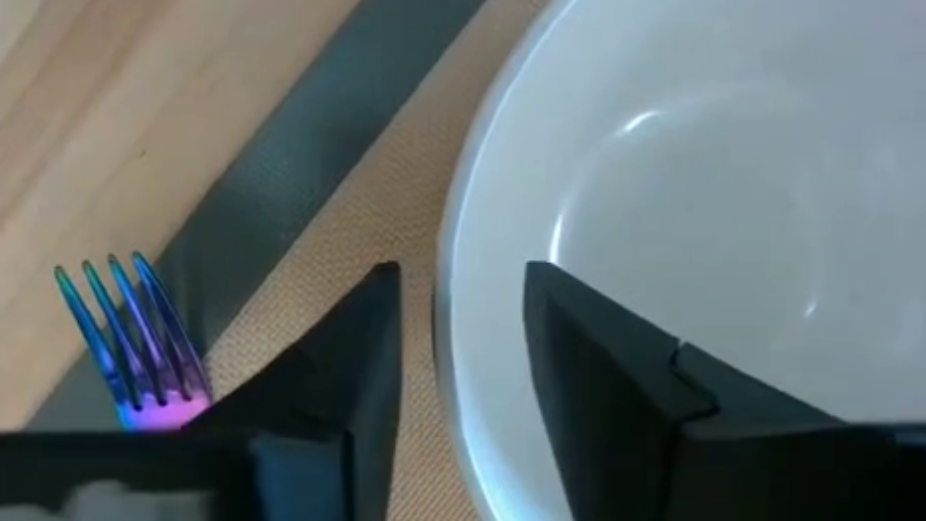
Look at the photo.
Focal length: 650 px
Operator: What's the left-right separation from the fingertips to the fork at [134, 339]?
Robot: Left: 83 millimeters
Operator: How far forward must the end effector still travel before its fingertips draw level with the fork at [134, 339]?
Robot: Roughly 45 millimeters
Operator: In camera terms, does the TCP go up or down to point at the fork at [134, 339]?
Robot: Down
